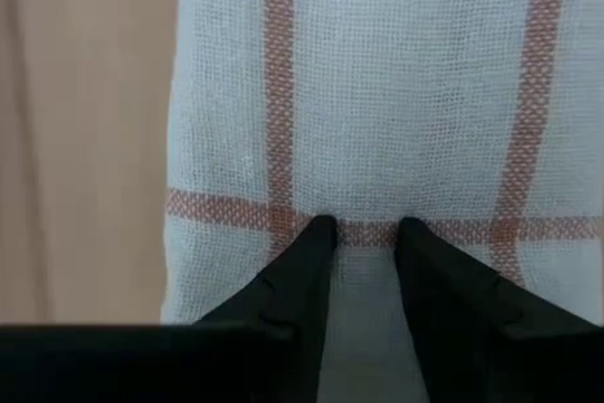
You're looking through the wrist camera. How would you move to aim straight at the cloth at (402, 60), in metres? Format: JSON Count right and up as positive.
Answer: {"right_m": 0.007, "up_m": 0.046}
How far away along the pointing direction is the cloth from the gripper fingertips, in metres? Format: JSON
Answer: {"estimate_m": 0.008}
